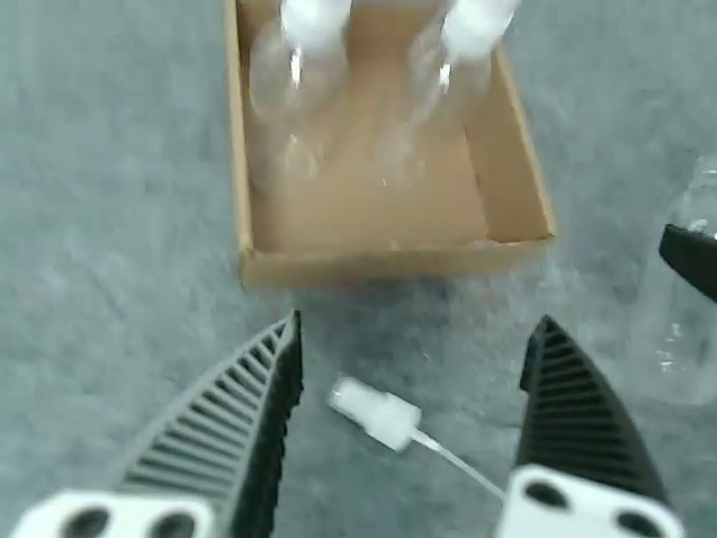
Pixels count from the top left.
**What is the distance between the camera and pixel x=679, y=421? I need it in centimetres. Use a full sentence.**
Seen from the camera, pixel x=679, y=421 lies at a depth of 28.7 centimetres.

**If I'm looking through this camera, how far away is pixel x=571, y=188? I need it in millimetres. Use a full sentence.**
The depth of pixel x=571, y=188 is 334 millimetres.

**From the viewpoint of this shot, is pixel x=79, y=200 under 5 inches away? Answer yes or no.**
No.

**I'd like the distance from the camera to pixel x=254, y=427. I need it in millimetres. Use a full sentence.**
From the lens, pixel x=254, y=427 is about 95 millimetres away.

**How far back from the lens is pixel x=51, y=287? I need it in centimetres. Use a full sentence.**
The camera is separated from pixel x=51, y=287 by 25.1 centimetres.

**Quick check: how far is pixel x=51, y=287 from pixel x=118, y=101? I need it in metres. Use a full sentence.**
As the crow flies, pixel x=51, y=287 to pixel x=118, y=101 is 0.117 metres.

